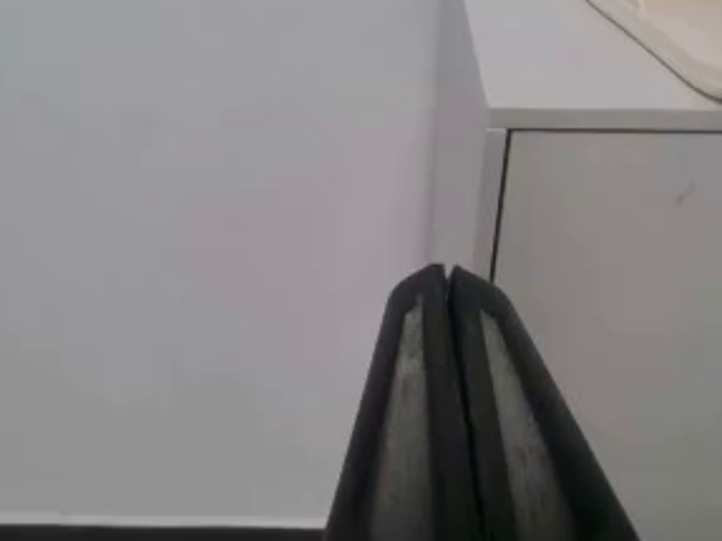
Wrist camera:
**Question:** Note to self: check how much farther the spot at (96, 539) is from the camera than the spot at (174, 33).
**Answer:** Roughly 322 mm.

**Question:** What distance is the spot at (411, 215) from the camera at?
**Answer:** Roughly 662 mm.

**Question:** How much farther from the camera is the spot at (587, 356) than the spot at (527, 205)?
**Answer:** Roughly 55 mm.

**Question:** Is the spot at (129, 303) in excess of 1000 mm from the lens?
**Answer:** No.

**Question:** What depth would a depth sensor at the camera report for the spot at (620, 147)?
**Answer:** Roughly 334 mm.

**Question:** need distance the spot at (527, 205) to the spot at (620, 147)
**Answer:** Roughly 44 mm.

